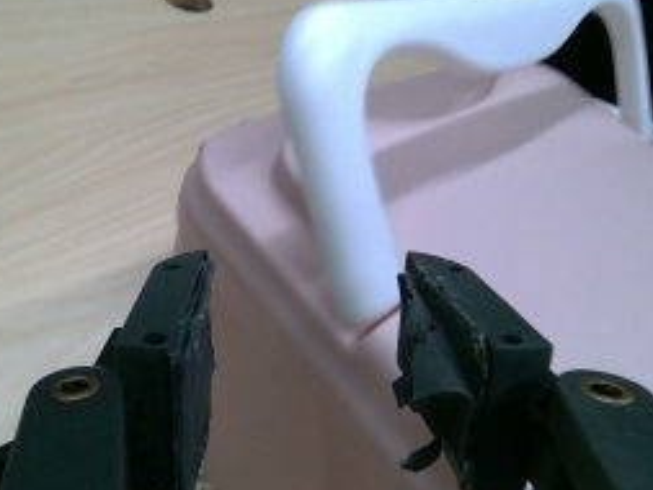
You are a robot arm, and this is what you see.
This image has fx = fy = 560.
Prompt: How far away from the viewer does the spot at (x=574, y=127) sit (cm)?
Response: About 25.4 centimeters from the camera.

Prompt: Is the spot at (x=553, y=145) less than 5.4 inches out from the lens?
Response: no

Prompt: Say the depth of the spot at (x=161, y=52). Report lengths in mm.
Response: I'd say 457 millimeters.

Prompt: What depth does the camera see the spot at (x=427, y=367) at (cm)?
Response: The camera is 8.7 centimeters from the spot at (x=427, y=367).

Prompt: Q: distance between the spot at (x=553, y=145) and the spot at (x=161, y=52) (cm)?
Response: My estimate is 33.8 centimeters.

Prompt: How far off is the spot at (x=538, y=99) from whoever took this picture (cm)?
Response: Somewhere near 26.0 centimeters.

